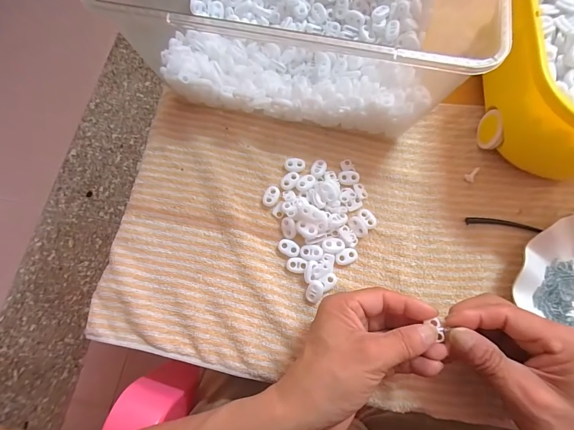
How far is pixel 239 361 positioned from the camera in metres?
0.286

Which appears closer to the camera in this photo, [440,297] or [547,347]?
[547,347]

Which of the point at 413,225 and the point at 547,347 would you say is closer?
the point at 547,347

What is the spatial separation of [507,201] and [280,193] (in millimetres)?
238

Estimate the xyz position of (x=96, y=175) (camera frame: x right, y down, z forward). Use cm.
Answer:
(-54.9, -11.4, 89.1)

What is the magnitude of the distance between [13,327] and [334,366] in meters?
0.905

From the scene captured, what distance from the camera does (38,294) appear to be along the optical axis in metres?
0.804

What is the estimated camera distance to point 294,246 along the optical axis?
0.309m

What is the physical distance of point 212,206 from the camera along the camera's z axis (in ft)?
1.062

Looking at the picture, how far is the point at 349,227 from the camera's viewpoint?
31.4 cm

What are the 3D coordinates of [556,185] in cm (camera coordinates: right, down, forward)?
(28.2, -3.1, 32.3)

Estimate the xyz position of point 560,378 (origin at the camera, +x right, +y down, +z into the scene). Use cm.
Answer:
(17.7, 10.6, 20.0)

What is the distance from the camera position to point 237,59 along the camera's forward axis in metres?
0.334

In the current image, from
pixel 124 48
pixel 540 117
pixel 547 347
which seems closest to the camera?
pixel 547 347

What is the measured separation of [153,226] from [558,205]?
422mm

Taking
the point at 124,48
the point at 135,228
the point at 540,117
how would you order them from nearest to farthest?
the point at 540,117 < the point at 135,228 < the point at 124,48

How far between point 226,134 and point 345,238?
174mm

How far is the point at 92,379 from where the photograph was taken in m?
0.738

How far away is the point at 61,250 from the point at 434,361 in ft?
3.007

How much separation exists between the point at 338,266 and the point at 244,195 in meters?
0.122

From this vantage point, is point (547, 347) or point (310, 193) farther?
point (310, 193)

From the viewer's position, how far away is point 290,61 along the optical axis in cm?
36.0

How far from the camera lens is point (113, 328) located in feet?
0.971
